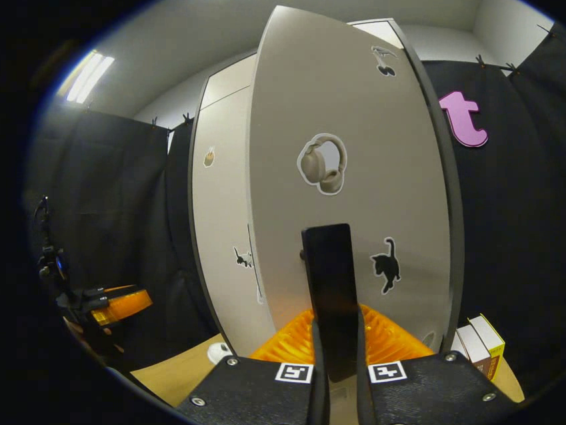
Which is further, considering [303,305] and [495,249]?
[495,249]

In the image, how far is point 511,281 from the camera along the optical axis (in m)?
0.408

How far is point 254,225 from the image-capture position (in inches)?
6.24

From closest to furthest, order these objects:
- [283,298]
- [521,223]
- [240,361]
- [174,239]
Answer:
[240,361], [283,298], [521,223], [174,239]

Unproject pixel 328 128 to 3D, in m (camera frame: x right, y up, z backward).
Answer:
(0.036, 0.083, -0.170)

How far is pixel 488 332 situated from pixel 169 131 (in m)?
1.566

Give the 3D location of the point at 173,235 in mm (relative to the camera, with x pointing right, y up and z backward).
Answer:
(-508, -114, -885)

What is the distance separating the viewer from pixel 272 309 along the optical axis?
15.2 centimetres

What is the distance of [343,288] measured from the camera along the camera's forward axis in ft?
0.434

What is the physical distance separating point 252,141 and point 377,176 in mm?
114

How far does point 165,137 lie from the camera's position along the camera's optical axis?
40.42 inches

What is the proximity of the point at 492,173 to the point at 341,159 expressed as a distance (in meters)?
0.766

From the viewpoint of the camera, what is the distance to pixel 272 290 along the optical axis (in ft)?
0.506

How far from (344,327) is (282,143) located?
164mm

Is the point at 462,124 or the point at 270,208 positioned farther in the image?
the point at 462,124

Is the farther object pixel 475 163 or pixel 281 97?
pixel 475 163

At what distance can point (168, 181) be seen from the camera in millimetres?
937

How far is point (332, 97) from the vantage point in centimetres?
17.2

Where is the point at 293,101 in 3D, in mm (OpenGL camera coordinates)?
(3, 110, -166)

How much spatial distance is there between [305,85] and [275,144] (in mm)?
77

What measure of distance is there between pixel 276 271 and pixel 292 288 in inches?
0.77

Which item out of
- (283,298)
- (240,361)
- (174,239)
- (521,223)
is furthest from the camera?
(174,239)

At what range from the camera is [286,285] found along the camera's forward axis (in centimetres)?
15.6
